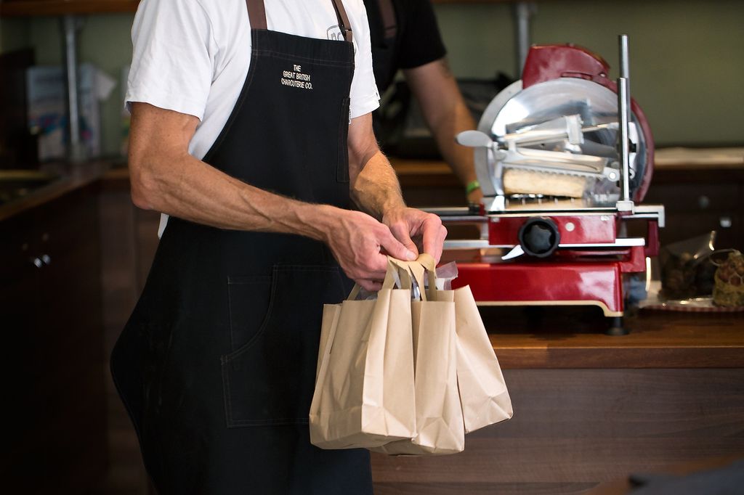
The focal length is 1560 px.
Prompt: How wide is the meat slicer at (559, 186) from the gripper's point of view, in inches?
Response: 19.1 in

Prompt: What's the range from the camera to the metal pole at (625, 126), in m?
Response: About 2.772 m from the camera.

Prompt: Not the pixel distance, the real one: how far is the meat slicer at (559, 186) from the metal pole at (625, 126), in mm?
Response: About 217 mm, straight-line.

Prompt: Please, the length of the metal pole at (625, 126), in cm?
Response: It's 31.2 cm long.

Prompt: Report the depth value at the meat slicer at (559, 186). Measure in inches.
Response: Close to 115.7 in.

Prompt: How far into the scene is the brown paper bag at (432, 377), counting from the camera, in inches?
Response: The depth is 88.4 in.

